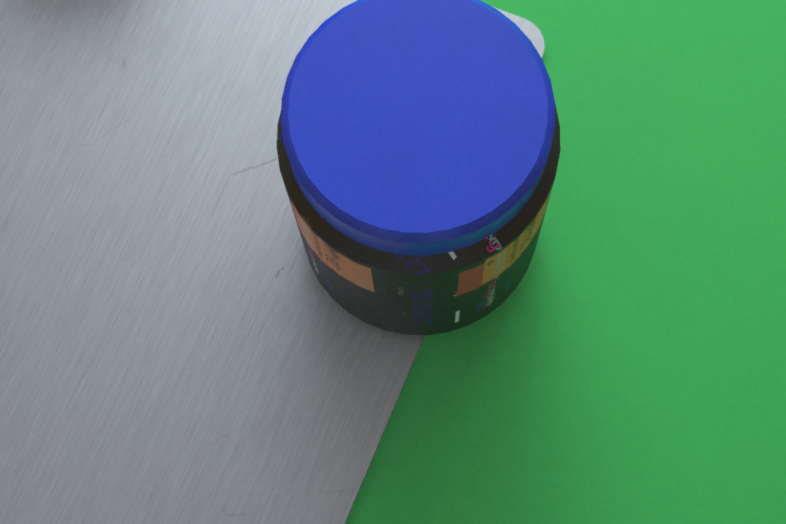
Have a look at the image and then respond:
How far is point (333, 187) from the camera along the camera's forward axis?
329 mm

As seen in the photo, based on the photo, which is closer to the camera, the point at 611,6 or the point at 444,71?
the point at 444,71

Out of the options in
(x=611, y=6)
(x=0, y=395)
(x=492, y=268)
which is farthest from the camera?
(x=611, y=6)

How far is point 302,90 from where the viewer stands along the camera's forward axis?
0.336 meters

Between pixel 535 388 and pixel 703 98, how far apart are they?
11.1cm

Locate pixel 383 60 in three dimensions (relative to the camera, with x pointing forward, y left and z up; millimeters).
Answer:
(338, 2, 50)

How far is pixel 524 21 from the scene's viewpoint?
0.447 m

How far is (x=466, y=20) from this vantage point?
0.340 metres

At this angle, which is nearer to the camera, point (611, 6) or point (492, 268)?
point (492, 268)

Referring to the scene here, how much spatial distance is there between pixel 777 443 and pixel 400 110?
0.166m

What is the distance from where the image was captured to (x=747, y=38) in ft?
1.464

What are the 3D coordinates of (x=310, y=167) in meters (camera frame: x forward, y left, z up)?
(0.331, 0.020, 0.023)

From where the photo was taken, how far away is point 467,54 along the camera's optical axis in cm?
33.8

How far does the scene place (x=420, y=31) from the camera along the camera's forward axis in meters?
0.340

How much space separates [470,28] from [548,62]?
0.111 meters

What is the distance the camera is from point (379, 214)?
32.7cm

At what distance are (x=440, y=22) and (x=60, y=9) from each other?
0.168 meters
